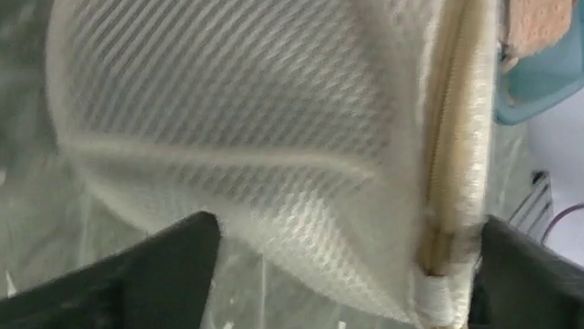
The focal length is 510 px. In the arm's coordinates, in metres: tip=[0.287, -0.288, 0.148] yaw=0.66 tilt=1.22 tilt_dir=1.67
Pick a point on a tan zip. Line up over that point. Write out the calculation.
Tan zip: at (458, 33)
Going straight down, the gripper lands at: (347, 223)
Offset right in the image ≈ -0.004 m
Offset up in the image ≈ 0.049 m
Image right, in the arm's axes = (cos(yaw), sin(yaw)) = (cos(0.66), sin(0.66)) = (0.790, 0.613)
Image up, in the arm's axes = (-sin(yaw), cos(yaw)) = (-0.613, 0.790)
Move = offset right · image right + offset up · image up = -0.004 · (0.790, 0.613) + 0.049 · (-0.613, 0.790) = (-0.033, 0.036) m
Target = tip + move = (0.287, -0.288) + (-0.033, 0.036) = (0.254, -0.252) m
Distance to move = √((-0.033)² + 0.036²) = 0.049 m
Lined up before moving (within 0.02 m)? 0.049 ≥ 0.02, so no
